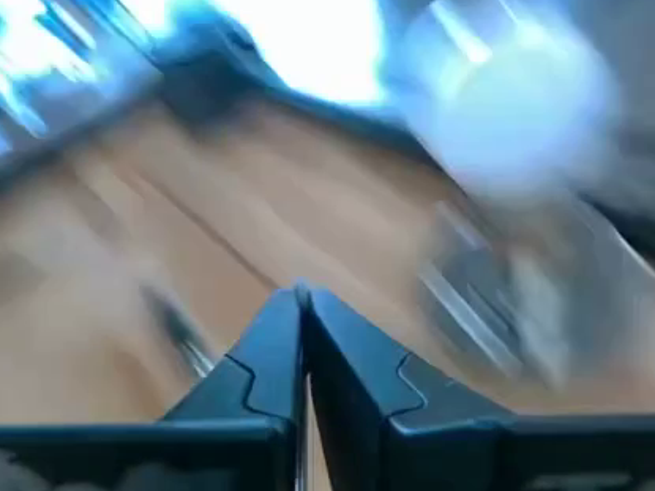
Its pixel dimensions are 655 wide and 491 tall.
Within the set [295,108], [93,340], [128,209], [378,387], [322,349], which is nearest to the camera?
[378,387]

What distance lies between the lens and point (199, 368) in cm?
31.3

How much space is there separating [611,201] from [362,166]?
0.581ft

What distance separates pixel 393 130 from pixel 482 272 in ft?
0.56

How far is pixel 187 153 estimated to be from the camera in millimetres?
535

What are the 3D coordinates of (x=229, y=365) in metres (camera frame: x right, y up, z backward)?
(-0.014, -0.017, -0.071)

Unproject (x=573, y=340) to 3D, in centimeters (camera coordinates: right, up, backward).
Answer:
(11.0, -4.3, -25.0)

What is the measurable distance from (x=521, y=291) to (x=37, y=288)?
381 millimetres

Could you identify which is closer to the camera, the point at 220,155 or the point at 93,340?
the point at 93,340

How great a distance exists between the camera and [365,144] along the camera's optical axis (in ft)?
1.50

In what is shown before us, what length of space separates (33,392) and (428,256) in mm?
281

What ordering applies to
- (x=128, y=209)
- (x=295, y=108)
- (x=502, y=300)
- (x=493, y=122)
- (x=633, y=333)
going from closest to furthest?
(x=493, y=122)
(x=633, y=333)
(x=502, y=300)
(x=128, y=209)
(x=295, y=108)

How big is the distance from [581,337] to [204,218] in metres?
0.29

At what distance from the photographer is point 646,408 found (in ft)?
0.75

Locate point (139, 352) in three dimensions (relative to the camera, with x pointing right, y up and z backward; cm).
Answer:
(-12.7, -7.2, -33.6)

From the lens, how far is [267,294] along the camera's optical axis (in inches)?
13.67

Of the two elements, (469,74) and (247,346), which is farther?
(469,74)

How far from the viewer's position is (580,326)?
25.4cm

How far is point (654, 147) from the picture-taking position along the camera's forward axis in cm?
36.3

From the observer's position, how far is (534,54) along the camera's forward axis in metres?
0.18

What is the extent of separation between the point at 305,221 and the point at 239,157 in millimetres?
145

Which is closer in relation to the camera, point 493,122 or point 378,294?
point 493,122

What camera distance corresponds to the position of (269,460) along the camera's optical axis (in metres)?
0.03
